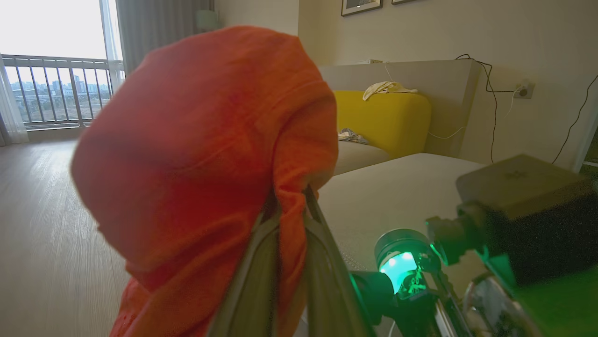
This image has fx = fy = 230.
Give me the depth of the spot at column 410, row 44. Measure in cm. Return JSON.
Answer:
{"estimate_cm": 167}
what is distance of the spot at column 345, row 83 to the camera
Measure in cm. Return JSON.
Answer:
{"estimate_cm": 182}
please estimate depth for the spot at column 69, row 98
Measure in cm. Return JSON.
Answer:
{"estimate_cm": 251}
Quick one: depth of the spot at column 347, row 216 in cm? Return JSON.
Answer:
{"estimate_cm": 55}
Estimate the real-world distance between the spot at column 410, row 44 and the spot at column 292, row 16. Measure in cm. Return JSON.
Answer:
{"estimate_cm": 113}
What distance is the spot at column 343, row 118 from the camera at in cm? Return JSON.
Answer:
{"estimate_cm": 155}
